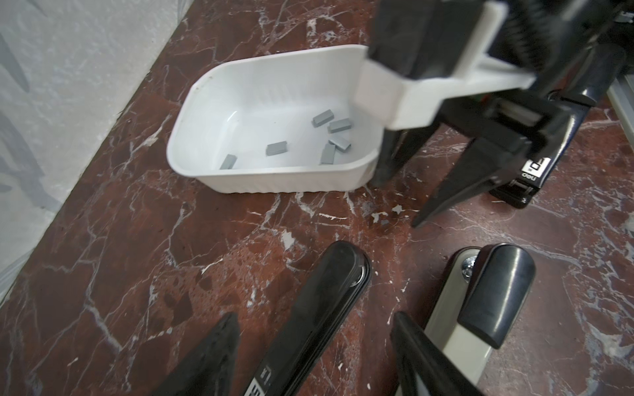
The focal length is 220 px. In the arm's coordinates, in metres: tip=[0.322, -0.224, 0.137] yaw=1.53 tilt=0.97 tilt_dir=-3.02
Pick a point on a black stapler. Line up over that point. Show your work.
Black stapler: at (329, 291)
Where the gripper would land: (345, 324)
Offset right in the picture ≈ -0.004 m
Offset up in the picture ≈ 0.021 m
Picture right, in the arm's axes = (cos(yaw), sin(yaw)) = (cos(1.53), sin(1.53)) = (0.041, 0.999)
Picture up, in the arm's axes = (-sin(yaw), cos(yaw)) = (-0.999, 0.041)
Move = offset right × picture right + offset up × picture up = -0.004 × (0.041, 0.999) + 0.021 × (-0.999, 0.041) = (-0.021, -0.003) m
Goal = tip + move = (0.322, -0.224) + (-0.021, -0.003) = (0.301, -0.227) m
Length of the move = √((-0.021)² + (-0.003)²) = 0.021 m
Lined up before the move (within 0.02 m)? 0.021 ≥ 0.02, so no
